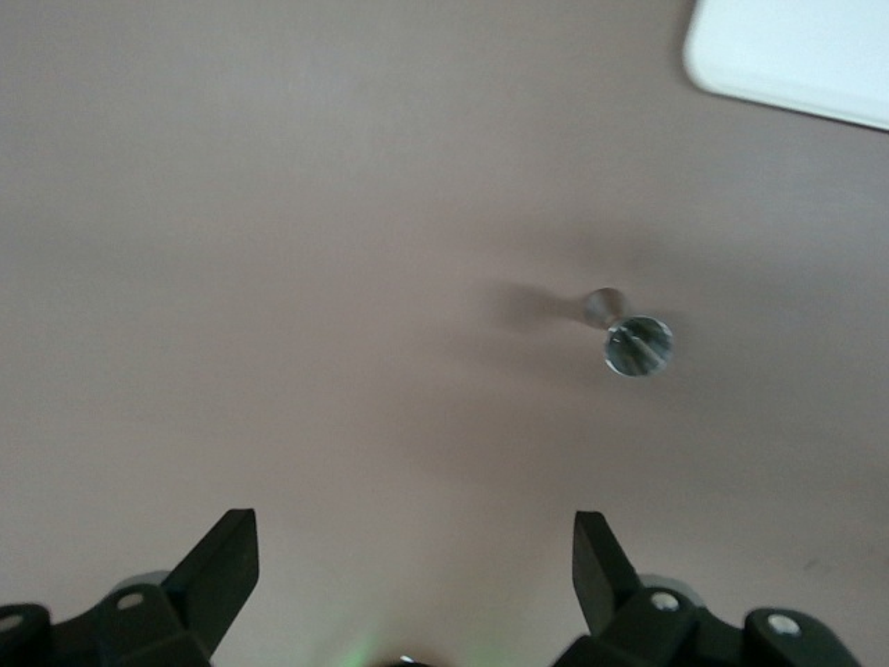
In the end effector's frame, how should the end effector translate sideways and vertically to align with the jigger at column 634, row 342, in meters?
right 0.146 meters, up 0.040 meters
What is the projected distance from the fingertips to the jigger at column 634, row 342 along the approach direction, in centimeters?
about 23.5 centimeters
